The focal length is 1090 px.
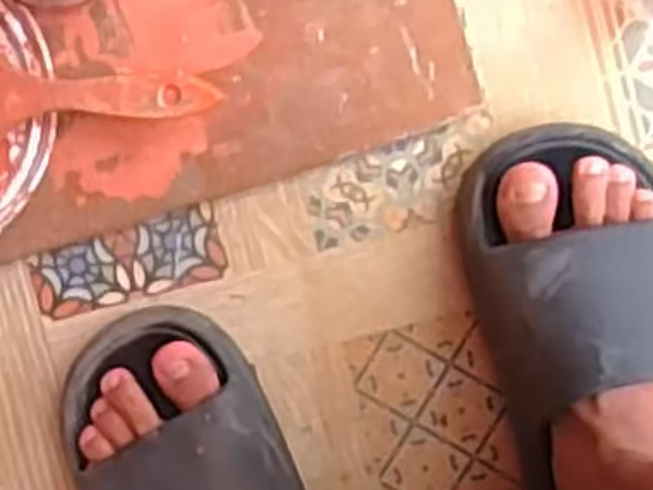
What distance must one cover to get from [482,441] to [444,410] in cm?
2.8

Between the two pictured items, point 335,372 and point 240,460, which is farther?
point 335,372

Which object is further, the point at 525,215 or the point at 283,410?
the point at 283,410

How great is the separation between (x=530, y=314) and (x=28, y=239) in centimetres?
27.4

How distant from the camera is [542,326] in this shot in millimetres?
549

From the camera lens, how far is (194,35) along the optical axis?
23.28 inches

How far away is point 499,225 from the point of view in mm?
579

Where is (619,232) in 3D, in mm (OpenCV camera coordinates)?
(142, -6, 550)

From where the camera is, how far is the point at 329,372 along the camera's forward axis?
62.7cm

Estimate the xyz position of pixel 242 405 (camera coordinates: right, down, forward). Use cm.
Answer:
(-4.5, 8.5, 57.7)

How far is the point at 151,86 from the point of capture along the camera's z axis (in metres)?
0.562

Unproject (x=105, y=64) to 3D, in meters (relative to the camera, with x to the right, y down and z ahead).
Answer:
(-0.122, -0.100, 0.589)

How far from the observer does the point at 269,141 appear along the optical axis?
59.9 cm

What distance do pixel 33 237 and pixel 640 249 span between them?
32.1cm

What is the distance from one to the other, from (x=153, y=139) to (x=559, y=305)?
232 mm

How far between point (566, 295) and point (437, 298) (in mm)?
97

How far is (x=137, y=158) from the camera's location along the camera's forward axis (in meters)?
0.597

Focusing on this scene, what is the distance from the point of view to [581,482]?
1.799 ft

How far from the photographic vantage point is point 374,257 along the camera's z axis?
0.620m

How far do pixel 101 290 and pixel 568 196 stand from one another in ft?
0.853
